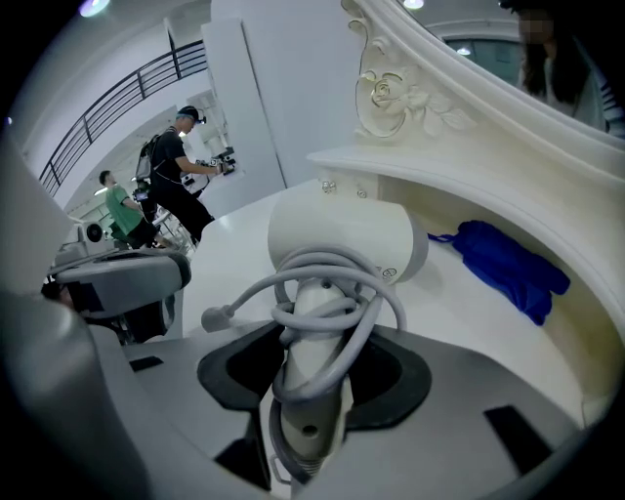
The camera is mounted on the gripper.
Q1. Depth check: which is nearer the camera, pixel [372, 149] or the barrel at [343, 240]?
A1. The barrel at [343, 240]

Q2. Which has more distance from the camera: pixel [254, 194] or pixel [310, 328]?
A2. Pixel [254, 194]

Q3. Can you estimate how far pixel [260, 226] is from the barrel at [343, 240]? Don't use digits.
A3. Twenty-three centimetres

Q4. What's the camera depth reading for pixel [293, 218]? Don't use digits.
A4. Ten centimetres

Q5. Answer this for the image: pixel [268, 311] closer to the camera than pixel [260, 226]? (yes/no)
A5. Yes

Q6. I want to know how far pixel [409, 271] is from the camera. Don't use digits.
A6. Ten centimetres

